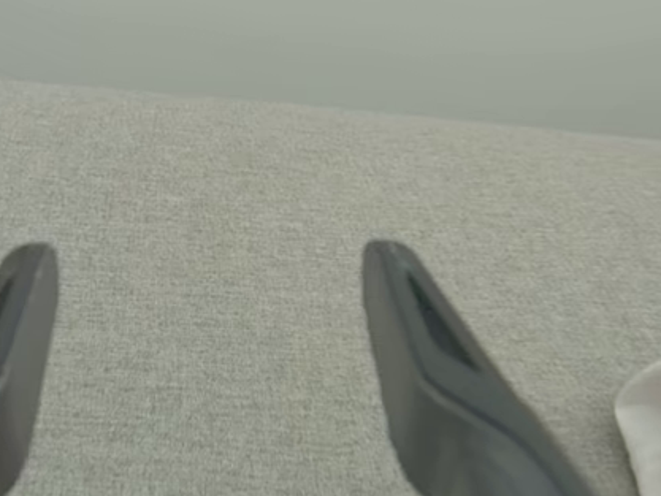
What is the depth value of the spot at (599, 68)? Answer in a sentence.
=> It's about 0.717m away.
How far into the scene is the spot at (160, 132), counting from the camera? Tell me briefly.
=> Estimated at 0.374m.
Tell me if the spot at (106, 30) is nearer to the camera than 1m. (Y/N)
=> Y
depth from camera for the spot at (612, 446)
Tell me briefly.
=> Roughly 0.269m from the viewpoint.
